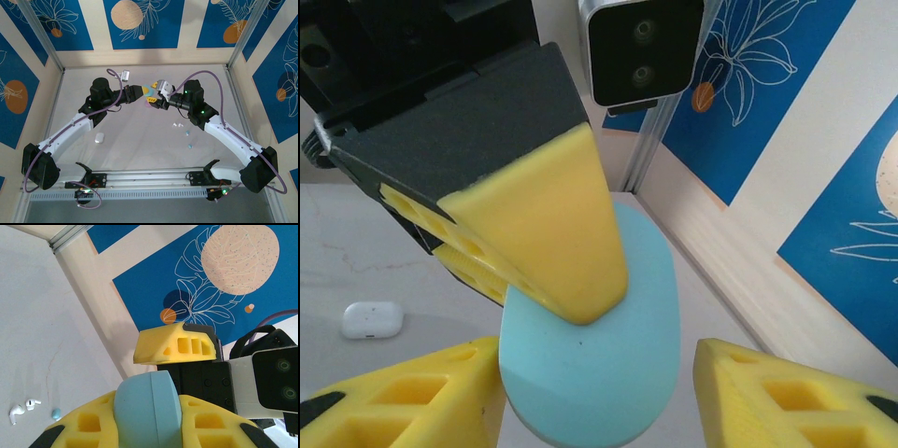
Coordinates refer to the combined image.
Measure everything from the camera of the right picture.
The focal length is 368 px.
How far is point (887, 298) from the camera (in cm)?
45.8
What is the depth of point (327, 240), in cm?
49.5
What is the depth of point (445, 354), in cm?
8.0
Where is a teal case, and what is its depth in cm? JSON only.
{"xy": [599, 365], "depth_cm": 7.5}
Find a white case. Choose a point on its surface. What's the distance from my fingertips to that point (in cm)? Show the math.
Where the fingertips would meet: at (602, 355), depth ≈ 9.4 cm
White case: at (371, 320), depth ≈ 40.6 cm
Ahead = object depth − fingertip depth = 40.6 − 9.4 = 31.2 cm
Right of the fingertips ≈ -25.3 cm
Down from the fingertips ≈ 7.6 cm
Straight-line distance = √(ahead² + right² + down²) = √(31.2² + (-25.3)² + 7.6²) = 40.9 cm
